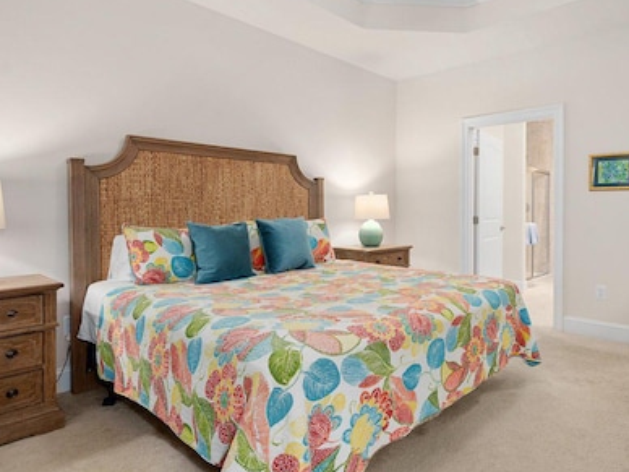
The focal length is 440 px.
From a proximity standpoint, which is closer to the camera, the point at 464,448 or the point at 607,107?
the point at 464,448

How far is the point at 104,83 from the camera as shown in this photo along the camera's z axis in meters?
3.24

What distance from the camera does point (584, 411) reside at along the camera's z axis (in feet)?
7.74

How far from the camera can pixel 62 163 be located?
3.12 meters

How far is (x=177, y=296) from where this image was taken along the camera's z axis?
8.22 ft

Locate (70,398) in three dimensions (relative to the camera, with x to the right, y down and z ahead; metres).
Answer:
(-1.44, 0.97, 3.08)

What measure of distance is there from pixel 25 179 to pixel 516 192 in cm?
511

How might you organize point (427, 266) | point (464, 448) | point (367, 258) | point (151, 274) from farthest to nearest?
point (427, 266) > point (367, 258) > point (151, 274) > point (464, 448)

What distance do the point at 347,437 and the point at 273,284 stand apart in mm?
1286

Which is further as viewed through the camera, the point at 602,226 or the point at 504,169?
the point at 504,169

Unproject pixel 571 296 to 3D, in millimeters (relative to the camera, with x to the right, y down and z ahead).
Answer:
(2380, 559, 3786)

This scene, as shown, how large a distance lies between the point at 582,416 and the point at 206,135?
3308mm

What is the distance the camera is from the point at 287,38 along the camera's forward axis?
4.14 m

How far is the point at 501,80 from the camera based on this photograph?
4.20 metres

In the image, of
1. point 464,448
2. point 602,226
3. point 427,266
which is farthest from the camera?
point 427,266

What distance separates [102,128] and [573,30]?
3853mm

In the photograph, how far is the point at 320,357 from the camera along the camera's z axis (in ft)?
5.32

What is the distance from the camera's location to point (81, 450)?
7.98 feet

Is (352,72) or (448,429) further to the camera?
(352,72)

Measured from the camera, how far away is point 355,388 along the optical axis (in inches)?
66.0

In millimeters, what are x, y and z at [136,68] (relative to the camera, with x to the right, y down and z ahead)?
(-1254, -1227, 3360)

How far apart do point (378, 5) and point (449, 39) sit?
0.75m

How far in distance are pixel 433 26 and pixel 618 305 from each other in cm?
294
